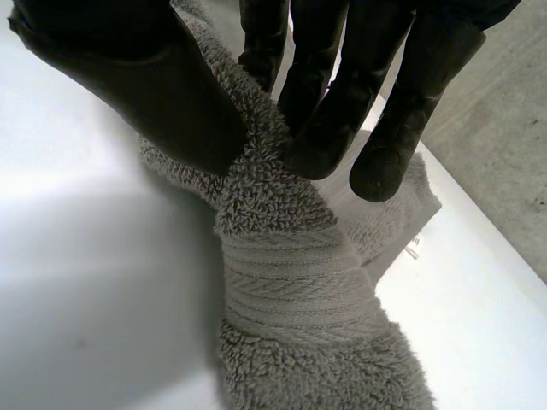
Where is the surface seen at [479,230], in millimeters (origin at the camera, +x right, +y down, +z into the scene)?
(335, 45, 536)

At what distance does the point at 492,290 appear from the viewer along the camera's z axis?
446 mm

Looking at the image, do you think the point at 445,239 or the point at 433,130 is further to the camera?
the point at 433,130

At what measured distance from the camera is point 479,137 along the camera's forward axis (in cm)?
60.3

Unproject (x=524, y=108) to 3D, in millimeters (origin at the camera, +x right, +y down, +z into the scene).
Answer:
(424, -157, 557)

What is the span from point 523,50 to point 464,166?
20.7 centimetres

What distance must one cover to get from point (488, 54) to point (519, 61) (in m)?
0.051

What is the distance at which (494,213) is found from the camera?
1.939 feet

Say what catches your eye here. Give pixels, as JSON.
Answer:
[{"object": "small white tag", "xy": [416, 246]}]

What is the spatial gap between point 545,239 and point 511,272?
0.102 meters

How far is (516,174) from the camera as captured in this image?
0.567 meters

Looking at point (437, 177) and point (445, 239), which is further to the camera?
point (437, 177)

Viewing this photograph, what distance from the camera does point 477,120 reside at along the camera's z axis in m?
0.605

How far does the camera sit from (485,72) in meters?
0.594

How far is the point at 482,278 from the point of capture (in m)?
0.450

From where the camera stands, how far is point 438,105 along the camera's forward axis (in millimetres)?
648

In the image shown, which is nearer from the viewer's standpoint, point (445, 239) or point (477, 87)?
point (445, 239)

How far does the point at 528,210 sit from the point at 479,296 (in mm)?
240
